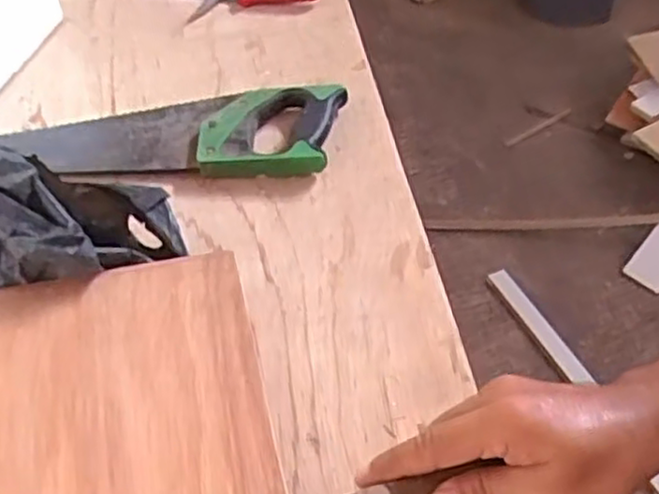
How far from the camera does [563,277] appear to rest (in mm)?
1499

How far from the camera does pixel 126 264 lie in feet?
1.862

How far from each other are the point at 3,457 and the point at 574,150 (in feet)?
5.048

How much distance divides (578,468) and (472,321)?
1.088 metres

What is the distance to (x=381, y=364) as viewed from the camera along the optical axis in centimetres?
56.2

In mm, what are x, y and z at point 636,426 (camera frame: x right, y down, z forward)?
(159, 94, 365)

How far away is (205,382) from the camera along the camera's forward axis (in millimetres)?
495

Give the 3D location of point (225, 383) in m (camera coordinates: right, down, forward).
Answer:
(-0.073, 0.096, 0.493)

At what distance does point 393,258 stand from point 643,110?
1.263m

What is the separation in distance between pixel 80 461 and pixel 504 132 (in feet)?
4.986

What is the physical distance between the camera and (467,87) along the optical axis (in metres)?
1.912

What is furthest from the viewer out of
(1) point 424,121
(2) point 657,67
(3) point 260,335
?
(1) point 424,121

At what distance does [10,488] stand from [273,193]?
1.152ft

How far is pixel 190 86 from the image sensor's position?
30.19 inches

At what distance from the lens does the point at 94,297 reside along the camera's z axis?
21.35 inches

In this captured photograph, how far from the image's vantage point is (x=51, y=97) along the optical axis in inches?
29.95

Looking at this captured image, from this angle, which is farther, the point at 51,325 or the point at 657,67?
the point at 657,67

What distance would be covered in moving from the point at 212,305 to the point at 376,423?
155 millimetres

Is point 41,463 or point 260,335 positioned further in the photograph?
point 260,335

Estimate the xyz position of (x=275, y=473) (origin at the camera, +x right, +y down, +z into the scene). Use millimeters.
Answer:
(-34, 146, 446)

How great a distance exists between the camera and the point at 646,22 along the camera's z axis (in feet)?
7.199

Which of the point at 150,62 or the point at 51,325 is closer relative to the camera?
the point at 51,325

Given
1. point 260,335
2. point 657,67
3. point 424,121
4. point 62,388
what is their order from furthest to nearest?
point 424,121 > point 657,67 > point 260,335 > point 62,388
